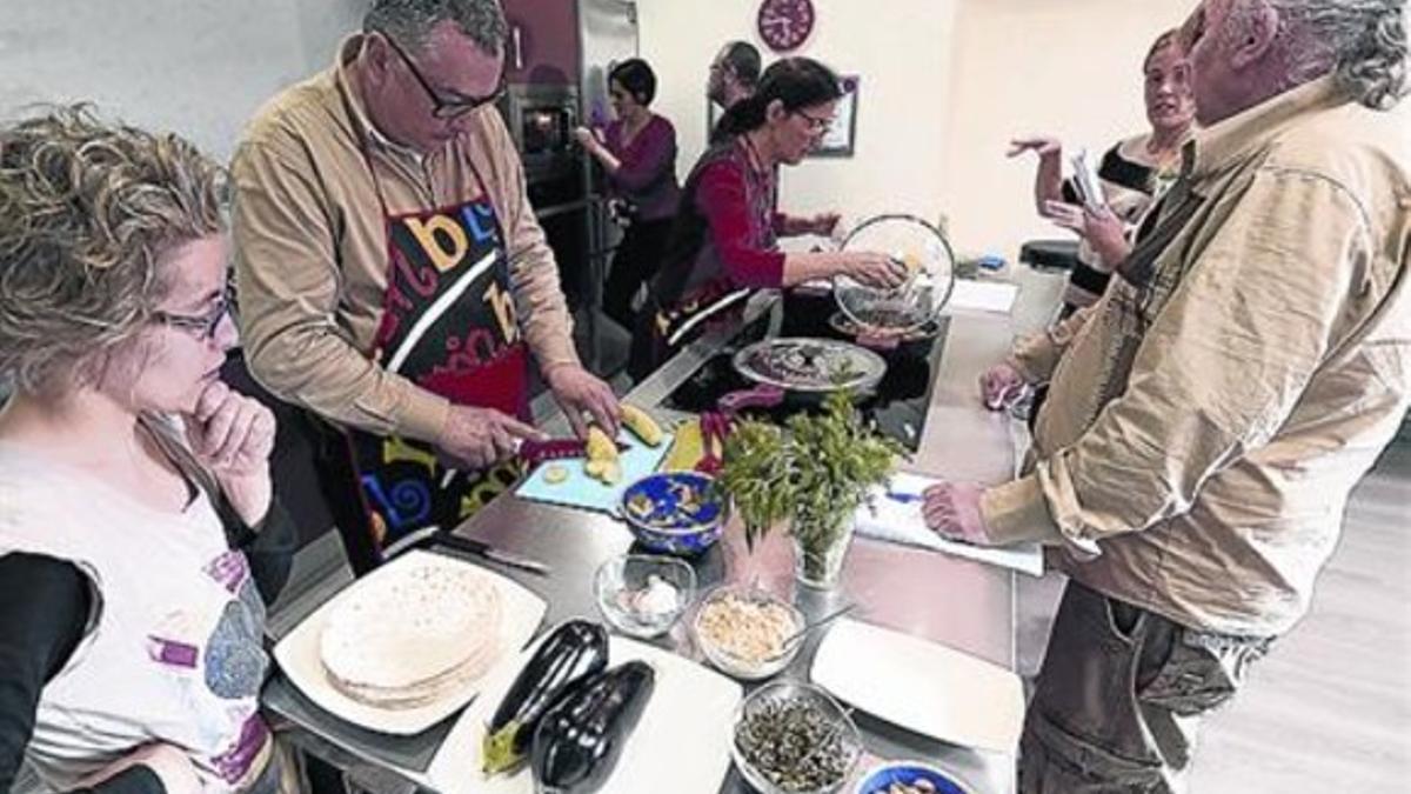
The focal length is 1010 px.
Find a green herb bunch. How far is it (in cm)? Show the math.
Position in the image: (806, 472)
Endpoints: (726, 494), (898, 444)
Size in the image = √((898 - 726)² + (494 - 444)²) = 179 px
Physical size ≈ 22.0 cm
Distance = focal length × physical size / size in the image = 1010 × 22.0 / 179 = 124.1 cm
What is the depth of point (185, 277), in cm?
99.0
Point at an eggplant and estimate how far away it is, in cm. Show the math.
Position in the image: (542, 689)
Endpoints: (482, 765), (594, 624)
Size in the image = √((594 - 482)² + (765 - 624)²) = 180 px
Physical size ≈ 19.1 cm
Distance = focal length × physical size / size in the image = 1010 × 19.1 / 180 = 107.2 cm
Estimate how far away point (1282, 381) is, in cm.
114.0
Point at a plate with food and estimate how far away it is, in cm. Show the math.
Position in the image: (409, 640)
Endpoints: (291, 680), (539, 598)
Size in the image = √((539 - 291)² + (680 - 598)²) = 261 px
Physical size ≈ 30.1 cm
Distance = focal length × physical size / size in the image = 1010 × 30.1 / 261 = 116.5 cm
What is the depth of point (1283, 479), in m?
1.31
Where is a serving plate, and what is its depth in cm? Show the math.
Position in the image: (449, 696)
Endpoints: (294, 682), (544, 606)
Size in the image = √((544 - 294)² + (682 - 606)²) = 261 px
Physical size ≈ 29.6 cm
Distance = focal length × physical size / size in the image = 1010 × 29.6 / 261 = 114.5 cm
